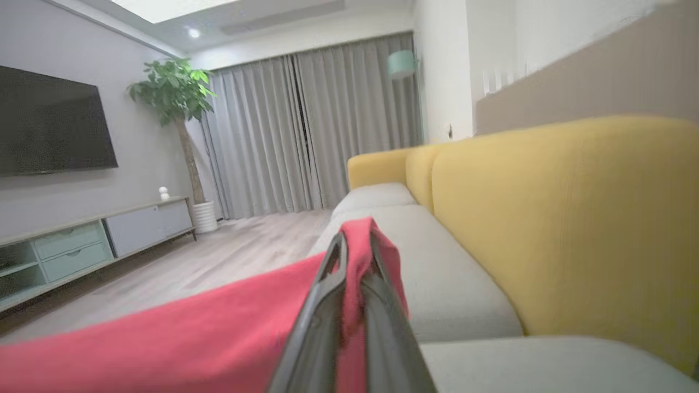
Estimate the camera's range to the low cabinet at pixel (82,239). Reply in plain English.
The camera is 5.9 ft from the low cabinet at pixel (82,239).
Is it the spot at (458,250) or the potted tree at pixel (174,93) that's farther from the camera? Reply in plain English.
Looks like the potted tree at pixel (174,93).
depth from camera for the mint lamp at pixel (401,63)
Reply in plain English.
That's 9.2 ft.
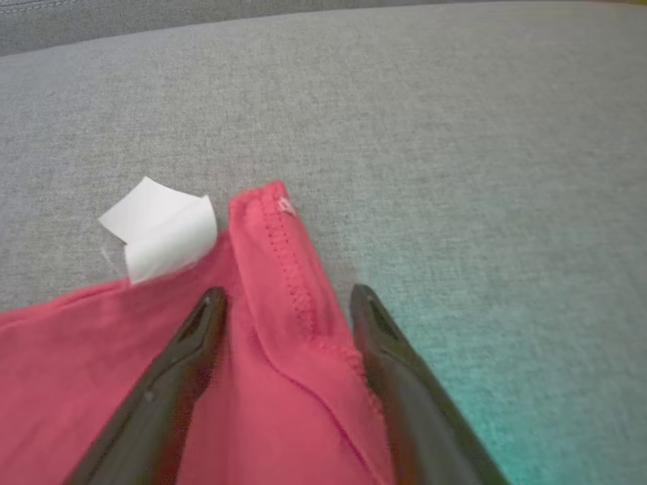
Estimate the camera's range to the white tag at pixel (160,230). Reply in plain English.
The camera is 0.3 ft from the white tag at pixel (160,230).
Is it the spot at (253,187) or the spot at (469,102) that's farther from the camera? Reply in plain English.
Looks like the spot at (469,102).
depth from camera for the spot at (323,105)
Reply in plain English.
That's 0.5 ft.
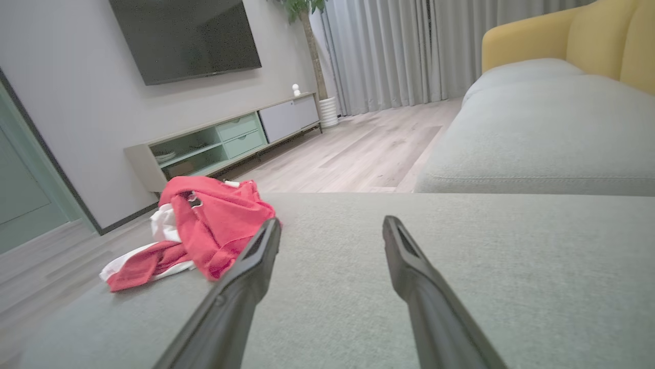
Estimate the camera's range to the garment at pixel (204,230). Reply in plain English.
The camera is 1.2 ft from the garment at pixel (204,230).
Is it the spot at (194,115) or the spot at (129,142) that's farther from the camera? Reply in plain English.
Looks like the spot at (194,115).
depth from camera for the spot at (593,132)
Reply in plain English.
That's 1.5 ft.
